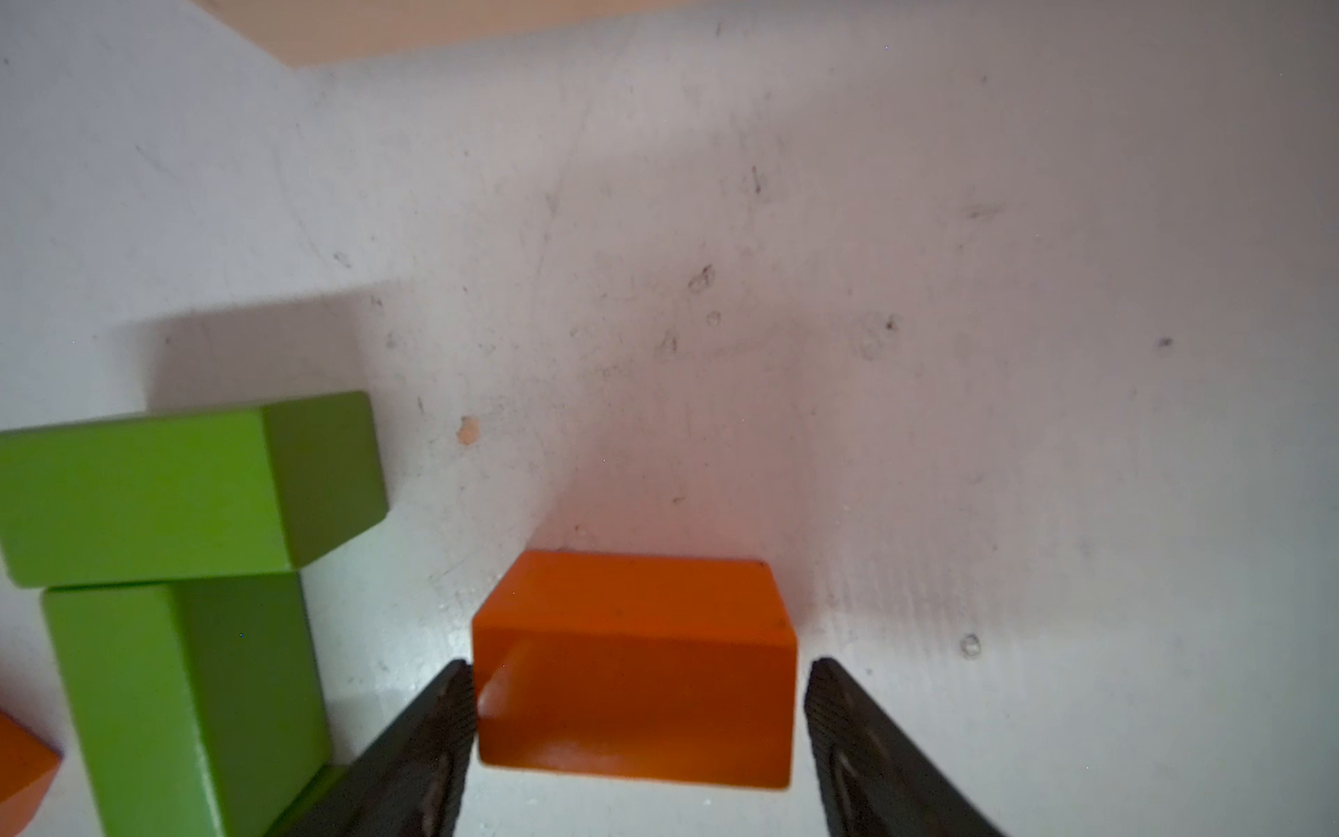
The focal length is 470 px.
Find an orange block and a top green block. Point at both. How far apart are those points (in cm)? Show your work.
Orange block: at (634, 658), depth ≈ 8.4 cm
Top green block: at (230, 492), depth ≈ 8.6 cm
Gap in the image plane ≈ 7.9 cm
Depth gap = 8.6 − 8.4 = 0.2 cm
Distance = √(gap in the image plane² + depth gap²) = √(7.9² + 0.2²) = 7.9 cm
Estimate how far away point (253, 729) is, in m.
0.106
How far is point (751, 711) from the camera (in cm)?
8.4
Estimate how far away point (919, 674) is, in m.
0.112
